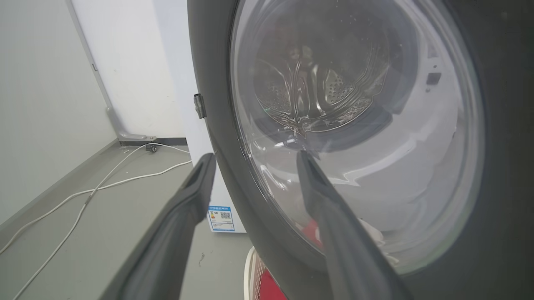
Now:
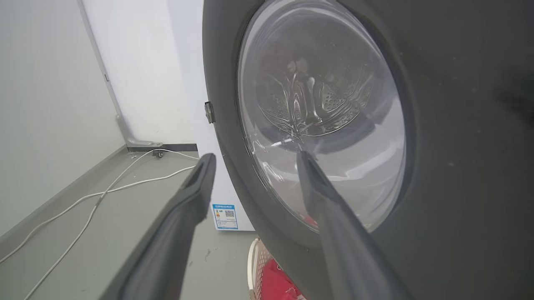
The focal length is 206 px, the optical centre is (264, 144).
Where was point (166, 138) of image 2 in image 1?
[160, 132]
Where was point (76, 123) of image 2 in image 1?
[62, 116]
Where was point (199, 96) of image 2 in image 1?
[188, 86]
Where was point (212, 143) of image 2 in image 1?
[204, 140]
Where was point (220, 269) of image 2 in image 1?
[215, 275]
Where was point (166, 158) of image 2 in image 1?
[160, 153]
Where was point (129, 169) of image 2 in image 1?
[121, 164]
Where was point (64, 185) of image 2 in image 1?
[51, 182]
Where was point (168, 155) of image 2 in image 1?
[162, 150]
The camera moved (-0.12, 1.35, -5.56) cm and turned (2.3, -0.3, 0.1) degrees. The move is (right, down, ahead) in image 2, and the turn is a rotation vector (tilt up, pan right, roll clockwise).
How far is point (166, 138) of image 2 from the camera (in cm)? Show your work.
In image 1: (160, 132)
Lens distortion: small
With the camera's turn undone = (160, 132) rotated by (-2.3, 0.3, -0.1) degrees = (161, 140)
Shift in x = 161 - 166 = -5 px, too small to triangulate
Depth by eye: about 122.2 cm
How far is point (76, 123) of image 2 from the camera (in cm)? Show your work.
In image 1: (62, 116)
Lens distortion: too large to triangulate
Depth by eye: about 91.8 cm
